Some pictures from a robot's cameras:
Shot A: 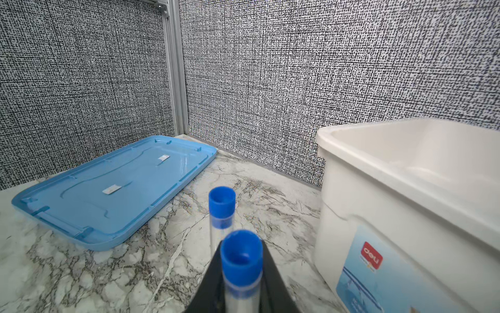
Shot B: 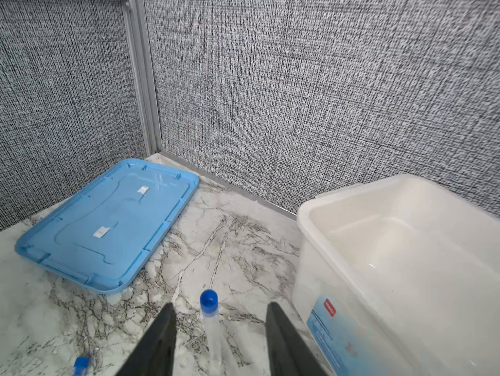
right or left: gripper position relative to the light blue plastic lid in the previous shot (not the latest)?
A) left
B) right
B

